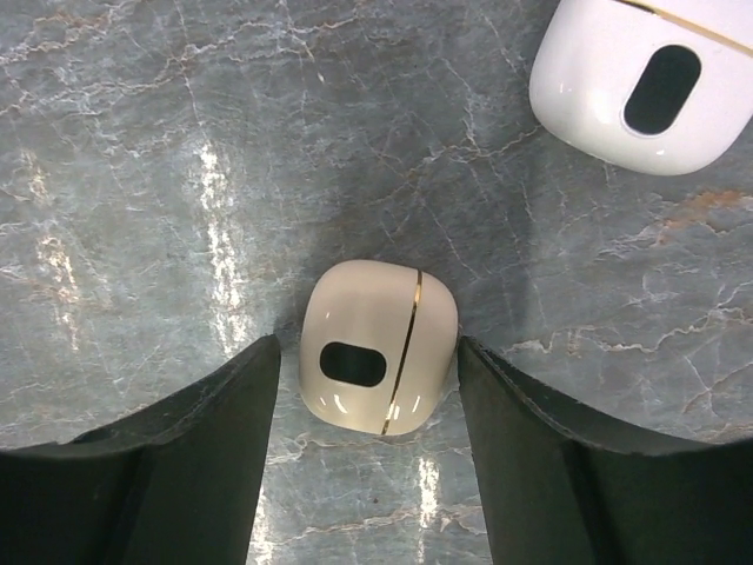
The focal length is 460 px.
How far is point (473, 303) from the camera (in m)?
0.147
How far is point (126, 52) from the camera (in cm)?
12.7
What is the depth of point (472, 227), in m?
0.139
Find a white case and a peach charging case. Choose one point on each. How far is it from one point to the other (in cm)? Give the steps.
White case: at (641, 77), depth ≈ 10.3 cm
Peach charging case: at (377, 347), depth ≈ 13.3 cm
Gap in the image plane ≈ 8.8 cm
Depth gap = 13.3 - 10.3 = 3.0 cm
Distance = √(gap in the image plane² + depth gap²) = √(8.8² + 3.0²) = 9.3 cm
